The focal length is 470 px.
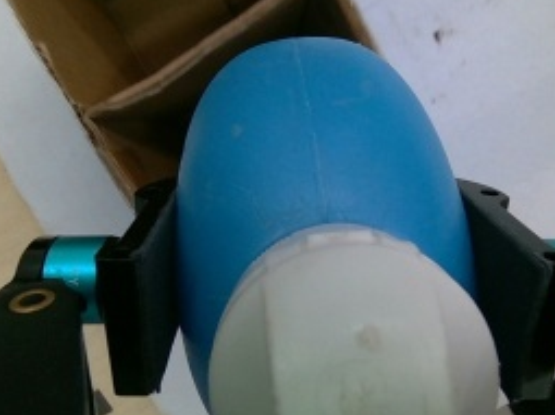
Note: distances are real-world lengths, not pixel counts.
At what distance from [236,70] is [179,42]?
0.754 feet

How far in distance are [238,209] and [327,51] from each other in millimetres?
45

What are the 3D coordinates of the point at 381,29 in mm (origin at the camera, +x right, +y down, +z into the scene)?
(70, -119, 313)

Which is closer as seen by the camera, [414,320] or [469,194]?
[414,320]

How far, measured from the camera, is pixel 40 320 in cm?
6.6

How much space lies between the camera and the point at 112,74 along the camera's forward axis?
8.99 inches

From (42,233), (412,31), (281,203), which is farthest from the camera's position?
(42,233)

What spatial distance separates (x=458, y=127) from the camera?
32.1 cm

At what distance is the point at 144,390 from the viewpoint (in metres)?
0.08

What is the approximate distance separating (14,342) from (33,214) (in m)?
0.32

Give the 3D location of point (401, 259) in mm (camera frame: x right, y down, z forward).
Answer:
(16, 7, 63)

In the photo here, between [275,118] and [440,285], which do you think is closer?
[440,285]

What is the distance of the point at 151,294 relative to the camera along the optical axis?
8.1cm

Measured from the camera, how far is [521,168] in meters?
0.33

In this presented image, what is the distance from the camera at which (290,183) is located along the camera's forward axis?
82mm

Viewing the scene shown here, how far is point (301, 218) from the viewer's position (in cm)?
7.9

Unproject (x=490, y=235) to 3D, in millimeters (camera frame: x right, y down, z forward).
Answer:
(41, 5, 90)

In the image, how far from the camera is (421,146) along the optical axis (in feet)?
0.31

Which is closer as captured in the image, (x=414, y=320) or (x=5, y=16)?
(x=414, y=320)

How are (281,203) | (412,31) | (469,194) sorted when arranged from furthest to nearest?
(412,31) → (469,194) → (281,203)

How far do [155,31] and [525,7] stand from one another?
24.6 centimetres

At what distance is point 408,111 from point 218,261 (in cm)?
4.9

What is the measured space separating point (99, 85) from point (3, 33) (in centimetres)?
18.5
